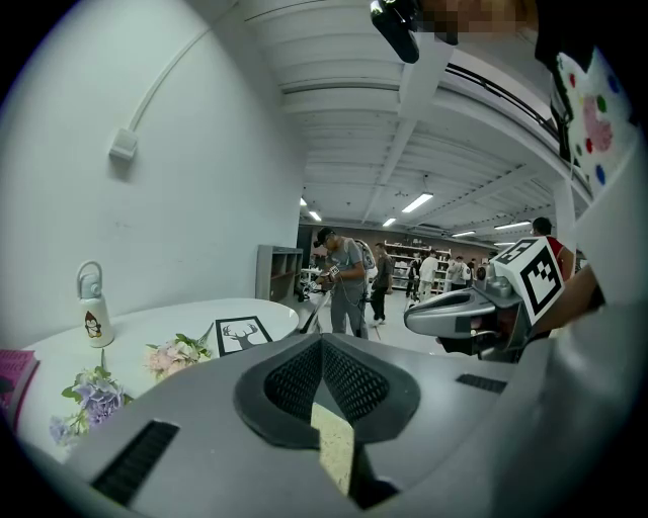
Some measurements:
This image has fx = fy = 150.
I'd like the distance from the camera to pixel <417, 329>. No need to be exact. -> 16 cm
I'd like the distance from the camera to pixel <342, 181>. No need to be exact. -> 296 cm
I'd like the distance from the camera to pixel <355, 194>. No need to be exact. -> 346 cm
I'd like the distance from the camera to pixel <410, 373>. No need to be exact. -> 5 cm
